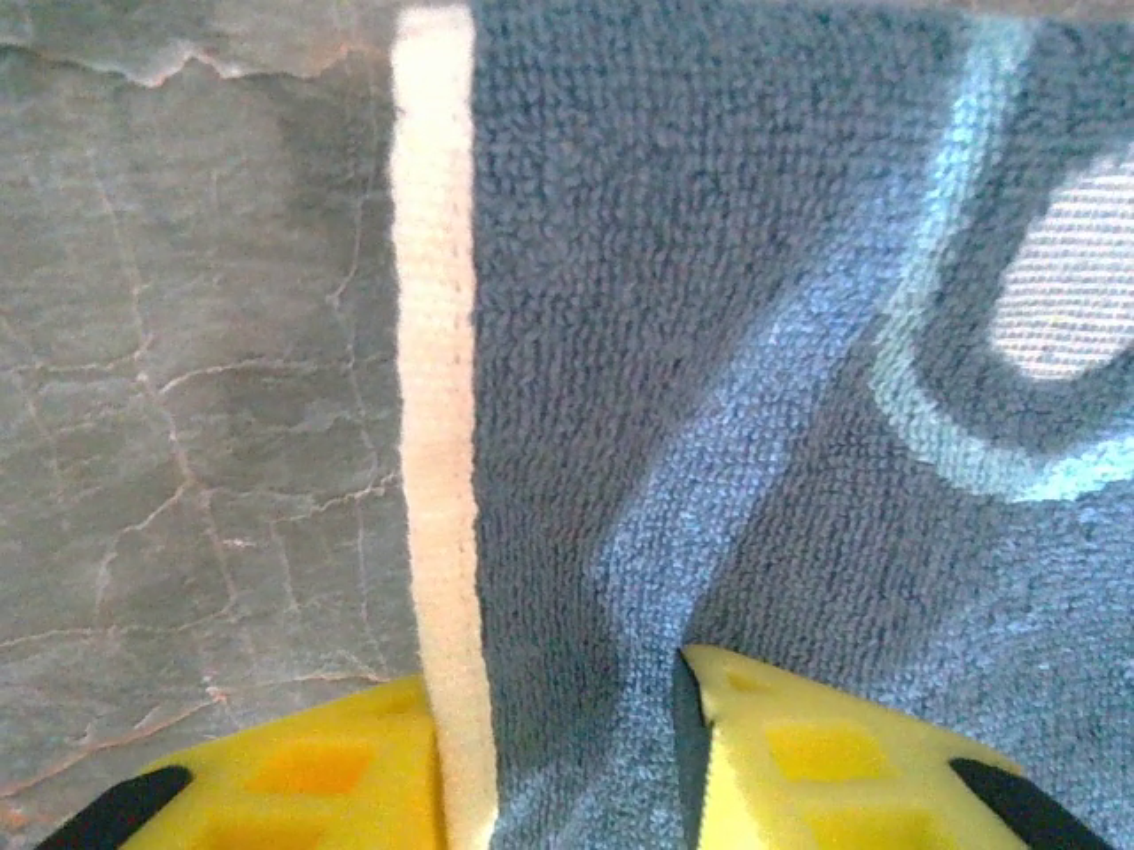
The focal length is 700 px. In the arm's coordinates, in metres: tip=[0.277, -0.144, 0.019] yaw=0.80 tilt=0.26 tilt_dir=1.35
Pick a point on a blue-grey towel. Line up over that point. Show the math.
Blue-grey towel: pixel (745, 355)
Where the gripper would land: (567, 684)
Offset right in the image ≈ 0.023 m
Offset up in the image ≈ 0.043 m
Image right, in the arm's axes = (cos(yaw), sin(yaw)) = (cos(0.80), sin(0.80)) = (0.697, 0.717)
Image up, in the arm's axes = (-sin(yaw), cos(yaw)) = (-0.717, 0.697)
Move = offset right × image right + offset up × image up = 0.023 × (0.697, 0.717) + 0.043 × (-0.717, 0.697) = (-0.015, 0.046) m
New position = tip + move = (0.277, -0.144) + (-0.015, 0.046) = (0.262, -0.098) m
Distance to move = √((-0.015)² + 0.046²) = 0.048 m
Already lined up (within 0.02 m)? 0.048 ≥ 0.02, so no
